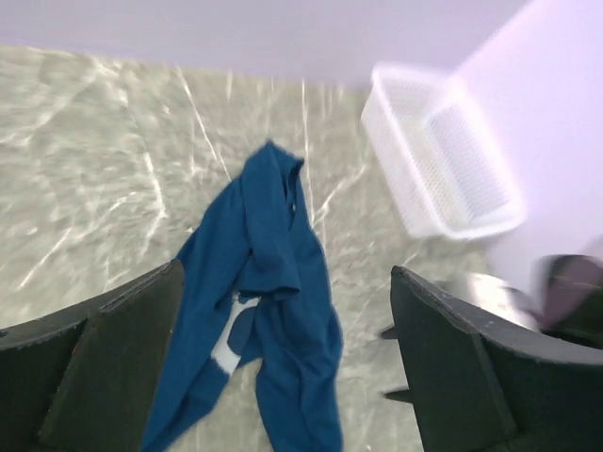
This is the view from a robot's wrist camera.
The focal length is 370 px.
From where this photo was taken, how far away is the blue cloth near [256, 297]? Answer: 48.5 cm
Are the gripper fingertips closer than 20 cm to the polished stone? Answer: Nope
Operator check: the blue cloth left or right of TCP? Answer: Left
